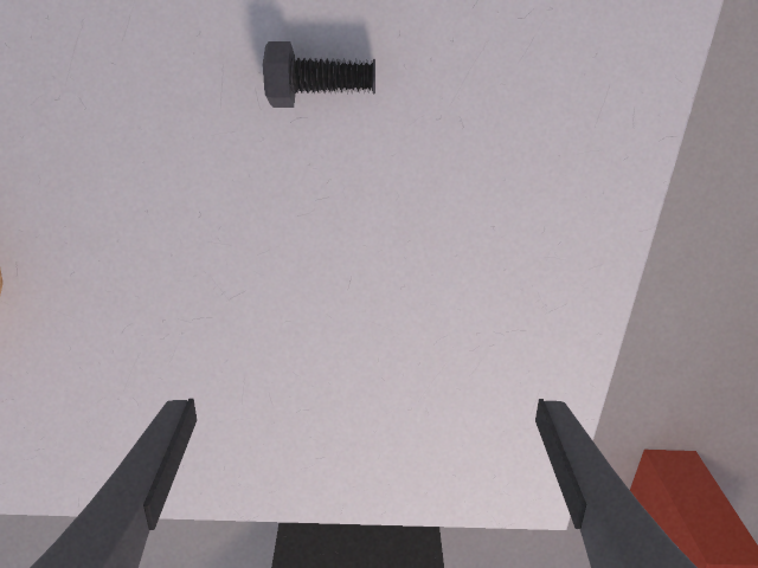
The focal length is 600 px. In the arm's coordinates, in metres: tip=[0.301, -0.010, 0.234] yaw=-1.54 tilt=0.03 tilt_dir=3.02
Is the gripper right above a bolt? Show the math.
Bolt: at (309, 75)
Where the gripper would land: (370, 97)
Offset right in the image ≈ -0.033 m
Offset up in the image ≈ 0.017 m
Image right, in the arm's axes = (cos(yaw), sin(yaw)) = (cos(-1.54), sin(-1.54)) = (0.031, -1.000)
Image up, in the arm's axes = (-sin(yaw), cos(yaw)) = (1.000, 0.031)
Move = offset right · image right + offset up · image up = -0.033 · (0.031, -1.000) + 0.017 · (1.000, 0.031) = (0.016, 0.034) m
New position = tip + move = (0.301, -0.010) + (0.016, 0.034) = (0.317, 0.024) m
Distance to move = √(0.016² + 0.034²) = 0.038 m
Lined up (within 0.02 m)? 0.038 ≥ 0.02, so no
